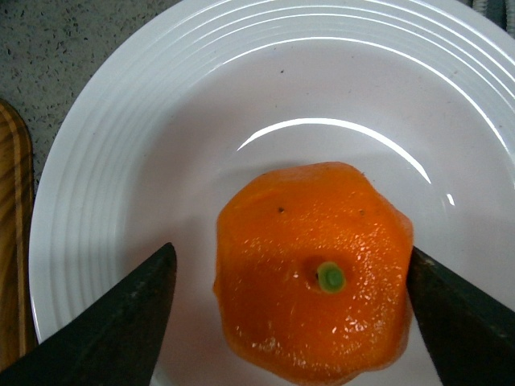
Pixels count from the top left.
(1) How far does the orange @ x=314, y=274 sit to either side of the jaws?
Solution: Right: 0.2 inches.
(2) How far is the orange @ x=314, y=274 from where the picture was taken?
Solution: Approx. 3.5 inches.
